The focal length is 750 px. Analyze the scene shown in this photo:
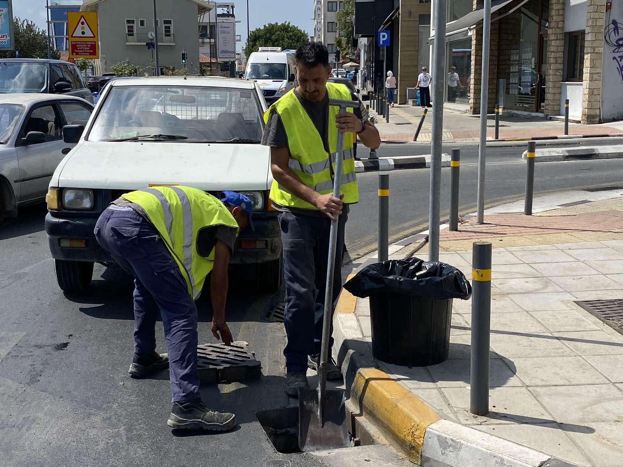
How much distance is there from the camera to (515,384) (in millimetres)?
4258

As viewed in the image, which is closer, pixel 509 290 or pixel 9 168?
pixel 509 290

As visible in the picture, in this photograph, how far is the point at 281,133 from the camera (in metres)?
4.41

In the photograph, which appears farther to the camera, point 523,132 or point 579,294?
point 523,132

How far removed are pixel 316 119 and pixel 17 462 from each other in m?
2.46

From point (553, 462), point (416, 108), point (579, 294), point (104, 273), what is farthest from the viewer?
point (416, 108)

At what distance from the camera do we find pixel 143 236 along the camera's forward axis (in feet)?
13.3

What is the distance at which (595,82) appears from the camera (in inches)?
824

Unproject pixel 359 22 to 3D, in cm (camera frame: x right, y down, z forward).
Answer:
(258, -1142, 4053)

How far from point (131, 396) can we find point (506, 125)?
20368mm

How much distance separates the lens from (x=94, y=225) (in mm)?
5941

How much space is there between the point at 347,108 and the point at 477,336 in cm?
154

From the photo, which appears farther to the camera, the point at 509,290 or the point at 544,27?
the point at 544,27

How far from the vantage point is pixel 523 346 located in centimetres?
487

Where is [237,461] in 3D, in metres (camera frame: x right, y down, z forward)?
(-0.37, 1.15, 3.78)

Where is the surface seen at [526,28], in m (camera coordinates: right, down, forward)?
(7.51, -7.16, 26.16)

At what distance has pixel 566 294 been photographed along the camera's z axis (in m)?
6.00

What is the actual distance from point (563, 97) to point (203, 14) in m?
61.1

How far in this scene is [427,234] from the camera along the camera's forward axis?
8680 millimetres

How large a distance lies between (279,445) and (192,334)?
82cm

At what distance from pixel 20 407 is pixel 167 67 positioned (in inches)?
2405

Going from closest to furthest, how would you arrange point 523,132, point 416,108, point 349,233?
point 349,233
point 523,132
point 416,108

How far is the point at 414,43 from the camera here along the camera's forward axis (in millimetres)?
39344
